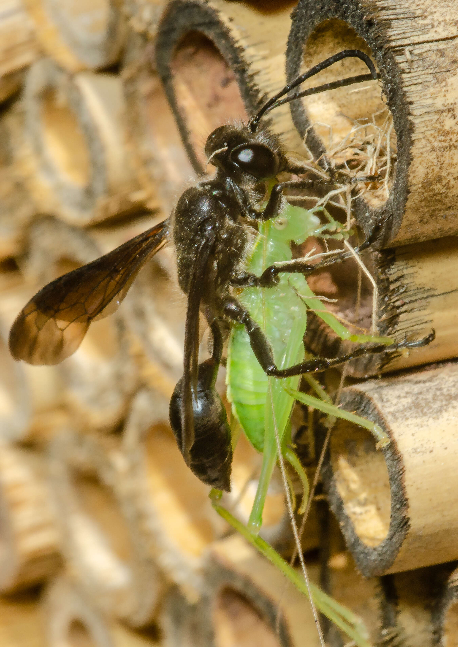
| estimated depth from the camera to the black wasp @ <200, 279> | 0.049 metres. |
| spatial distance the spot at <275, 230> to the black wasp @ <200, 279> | 0.005 metres. |
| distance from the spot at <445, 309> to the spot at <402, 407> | 0.005 metres. |
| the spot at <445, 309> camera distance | 0.049 metres. |
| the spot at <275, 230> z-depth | 0.051 metres. |
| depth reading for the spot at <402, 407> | 0.048 metres. |
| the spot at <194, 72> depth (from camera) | 0.059 metres. |
